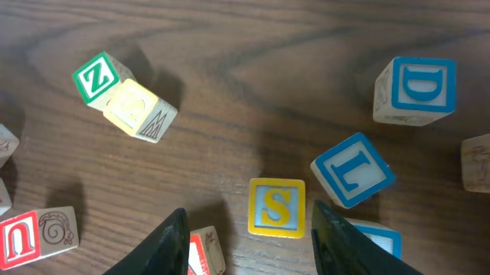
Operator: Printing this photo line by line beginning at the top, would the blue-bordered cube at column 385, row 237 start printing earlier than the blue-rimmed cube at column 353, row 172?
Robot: No.
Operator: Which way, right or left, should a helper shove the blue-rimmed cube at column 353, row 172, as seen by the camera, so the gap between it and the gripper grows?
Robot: Right.
